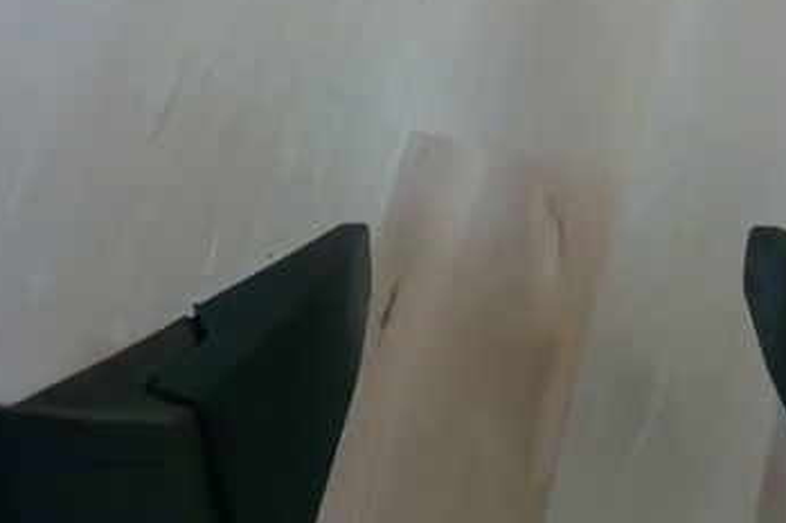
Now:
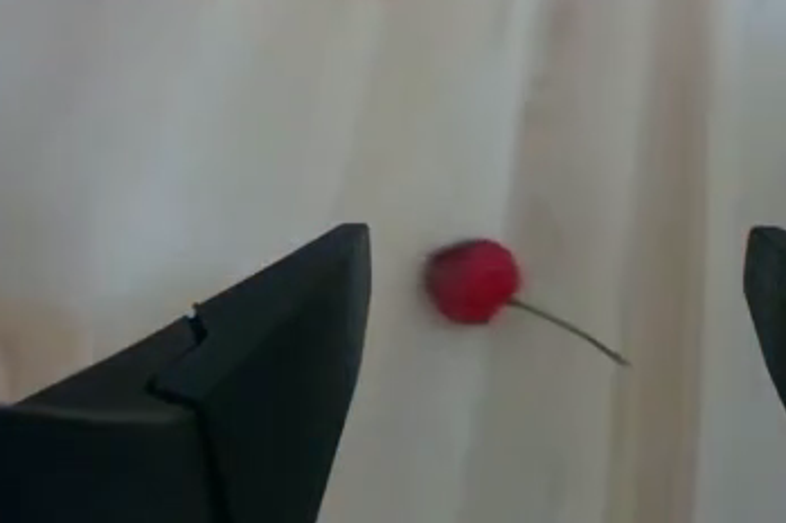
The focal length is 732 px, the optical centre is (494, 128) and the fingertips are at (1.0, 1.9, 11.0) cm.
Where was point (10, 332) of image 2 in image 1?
[557, 198]
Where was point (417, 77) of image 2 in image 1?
out of view
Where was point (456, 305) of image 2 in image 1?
out of view
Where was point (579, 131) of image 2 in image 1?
out of view
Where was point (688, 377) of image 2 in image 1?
out of view
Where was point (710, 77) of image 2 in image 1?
out of view
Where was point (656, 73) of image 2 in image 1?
out of view
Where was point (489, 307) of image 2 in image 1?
out of view
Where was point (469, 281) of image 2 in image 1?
out of view
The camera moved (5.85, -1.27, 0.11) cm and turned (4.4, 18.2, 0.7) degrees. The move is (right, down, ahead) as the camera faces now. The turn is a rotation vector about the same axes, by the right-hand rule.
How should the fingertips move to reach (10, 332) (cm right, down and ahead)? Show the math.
In image 1: (557, 198)
Lens distortion: small
Corrected for the turn = (557, 198) rotated by (-4.4, -18.2, -0.7) degrees = (322, 259)
Disparity in x = 322 − 10 = 312 px
Pixels from centre = 322 − 494 = -172 px
Depth = (focal length × move right − pixels from centre × move ahead) ÷ disparity = (732 × 5.85 − (-172) × 0.11) ÷ 312 = (4282.2 − (-18.92)) ÷ 312 = 4301.12 ÷ 312 = 13.8 cm
Right of the camera ≈ -9.3 cm
Down from the camera ≈ 3.9 cm
From the fingertips = (right, down, depth) − fingertips = (-9.3, 3.9, 13.8) − (1.0, 1.9, 11.0) = (-10.3, 2.0, 2.8) cm
Between the fingers? no
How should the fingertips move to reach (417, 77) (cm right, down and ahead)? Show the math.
In image 1: out of view, so can't triangulate
Depth ≈ 19.4 cm
Right of the camera = (x − centre x) × depth ÷ focal length = (417 − 494) × 19.4 ÷ 732 = -2.0 cm
Down from the camera = (y − centre y) × depth ÷ focal length = (77 − 128) × 19.4 ÷ 732 = -1.4 cm
From the fingertips = (right, down, depth) − fingertips = (-2.0, -1.4, 19.4) − (1.0, 1.9, 11.0) = (-3.0, -3.3, 8.4) cm
Between the fingers? no
